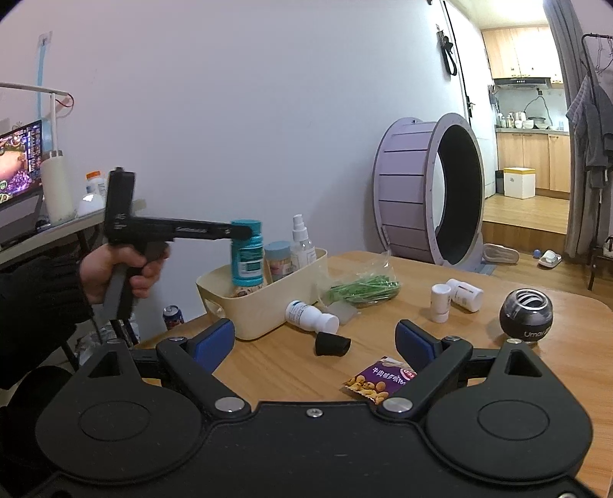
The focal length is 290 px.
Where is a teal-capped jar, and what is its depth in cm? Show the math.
Pixel: (248, 253)
Endpoints: (247, 219), (247, 287)
Size in pixels = 287 - 219 = 68 px
Real size ≈ 9.5 cm
Distance = focal length × real size / size in pixels = 290 × 9.5 / 68 = 40.5 cm
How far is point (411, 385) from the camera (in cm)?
6.6
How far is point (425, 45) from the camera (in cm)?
157.3
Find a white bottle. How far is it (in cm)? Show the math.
Pixel: (303, 249)
Endpoints: (296, 214), (305, 266)
Size in pixels = √((305 - 296)² + (266 - 214)²) = 53 px
Real size ≈ 7.9 cm
Distance = focal length × real size / size in pixels = 290 × 7.9 / 53 = 43.2 cm
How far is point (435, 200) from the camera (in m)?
1.73
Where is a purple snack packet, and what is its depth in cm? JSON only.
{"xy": [384, 377], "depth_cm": 25.9}
